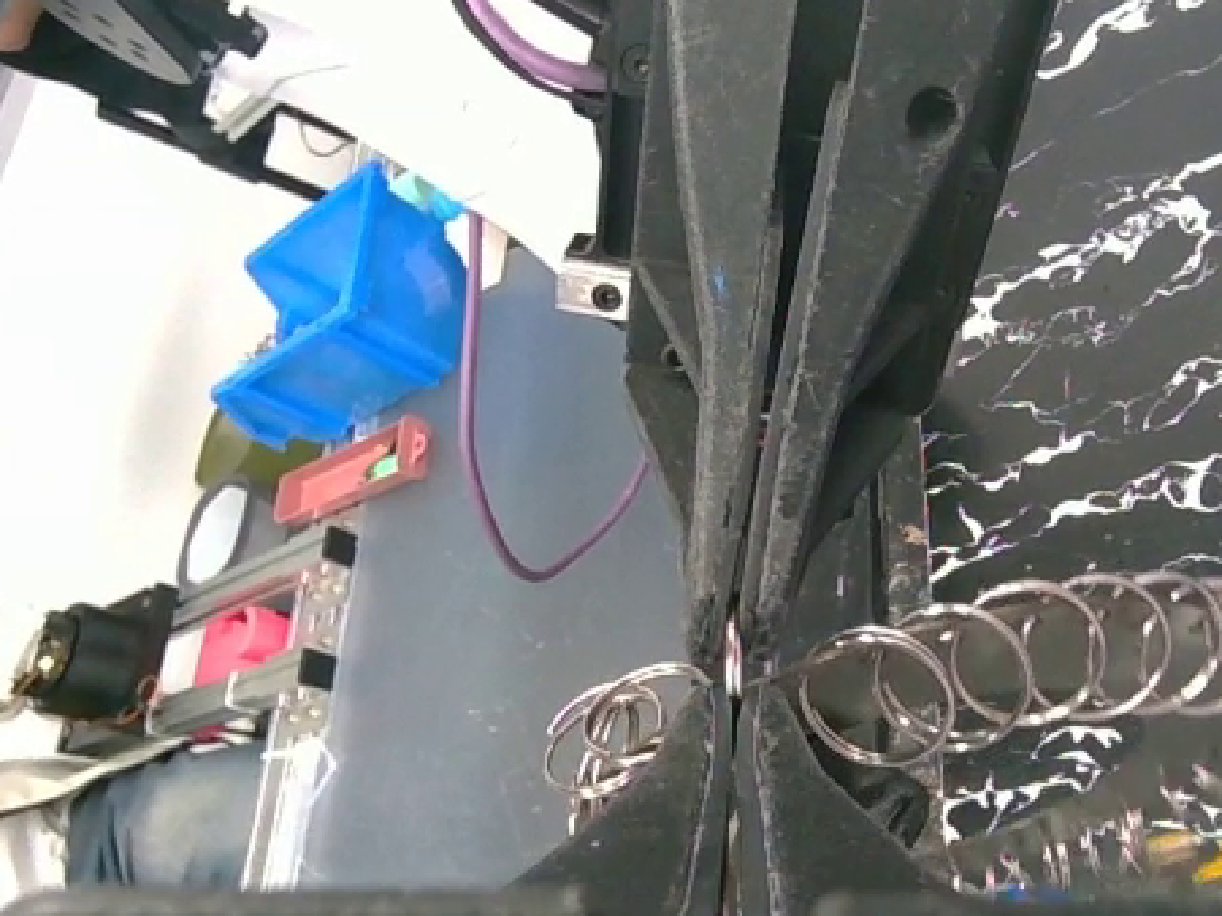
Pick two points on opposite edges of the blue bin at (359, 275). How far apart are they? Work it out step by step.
Physical span ≈ 24.9 cm
Edges: (226, 410), (446, 238)
Span in pixels = √((446 − 226)² + (410 − 238)²) = 279 px
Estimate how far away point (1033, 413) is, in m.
0.523
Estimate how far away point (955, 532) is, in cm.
52.9
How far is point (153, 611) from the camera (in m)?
1.027
